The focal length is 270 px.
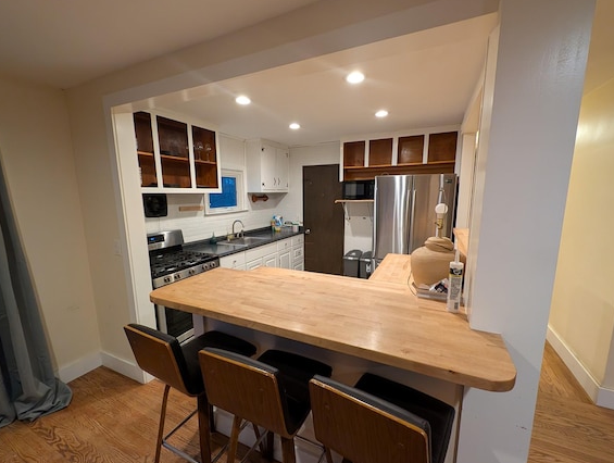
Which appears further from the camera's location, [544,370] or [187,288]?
[544,370]

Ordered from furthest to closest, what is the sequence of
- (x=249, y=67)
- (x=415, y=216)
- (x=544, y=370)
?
(x=415, y=216) > (x=544, y=370) > (x=249, y=67)

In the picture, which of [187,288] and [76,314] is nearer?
[187,288]

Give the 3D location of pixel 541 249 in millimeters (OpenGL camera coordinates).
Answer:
(783, -61, -897)

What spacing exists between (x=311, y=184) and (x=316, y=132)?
1117 millimetres

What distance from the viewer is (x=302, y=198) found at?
464 cm

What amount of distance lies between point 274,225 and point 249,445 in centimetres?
332

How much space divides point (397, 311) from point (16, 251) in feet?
8.04

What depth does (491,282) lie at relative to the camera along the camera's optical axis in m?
0.96

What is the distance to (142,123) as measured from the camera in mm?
2457

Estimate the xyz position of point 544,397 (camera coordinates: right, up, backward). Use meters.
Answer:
(1.82, -1.27, -2.03)

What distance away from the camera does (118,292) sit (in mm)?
2152

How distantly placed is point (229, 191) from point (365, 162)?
1.96m

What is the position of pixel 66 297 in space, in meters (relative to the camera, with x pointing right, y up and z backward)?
(-1.97, -0.54, -2.17)

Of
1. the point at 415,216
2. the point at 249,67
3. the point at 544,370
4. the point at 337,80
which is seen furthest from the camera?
the point at 415,216

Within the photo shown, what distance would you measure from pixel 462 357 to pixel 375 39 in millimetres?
1202

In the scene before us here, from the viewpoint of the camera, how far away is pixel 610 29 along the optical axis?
4.52ft

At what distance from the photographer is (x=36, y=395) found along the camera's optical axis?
181 centimetres

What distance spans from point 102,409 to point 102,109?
217cm

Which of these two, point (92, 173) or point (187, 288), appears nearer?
point (187, 288)

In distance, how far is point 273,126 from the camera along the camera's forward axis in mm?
3228

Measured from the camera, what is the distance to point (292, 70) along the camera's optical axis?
51.5 inches

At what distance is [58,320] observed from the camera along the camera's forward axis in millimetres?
2131
